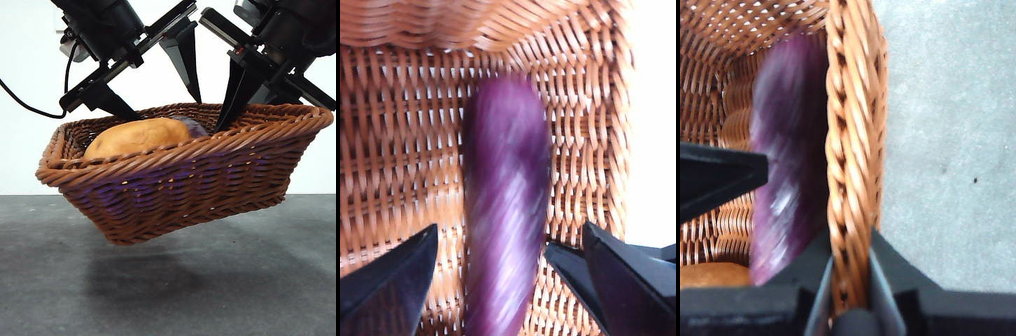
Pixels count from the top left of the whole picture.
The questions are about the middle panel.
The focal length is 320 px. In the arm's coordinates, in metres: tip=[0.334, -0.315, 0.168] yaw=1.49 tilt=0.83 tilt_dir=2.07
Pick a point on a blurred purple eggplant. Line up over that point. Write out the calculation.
Blurred purple eggplant: pixel (506, 209)
Where the gripper would land: (511, 232)
Gap right in the image: about 0.017 m
Gap up in the image: about 0.007 m
Image right, in the arm's axes = (cos(yaw), sin(yaw)) = (cos(1.49), sin(1.49)) = (0.081, 0.997)
Image up, in the arm's axes = (-sin(yaw), cos(yaw)) = (-0.997, 0.081)
Move = gap right * image right + gap up * image up = 0.017 * (0.081, 0.997) + 0.007 * (-0.997, 0.081) = (-0.006, 0.018) m
Target = tip + move = (0.334, -0.315) + (-0.006, 0.018) = (0.328, -0.297) m
Length of the move = sqrt((-0.006)^2 + 0.018^2) = 0.019 m
Lined up already (within 0.02 m)? 0.019 < 0.02, so yes
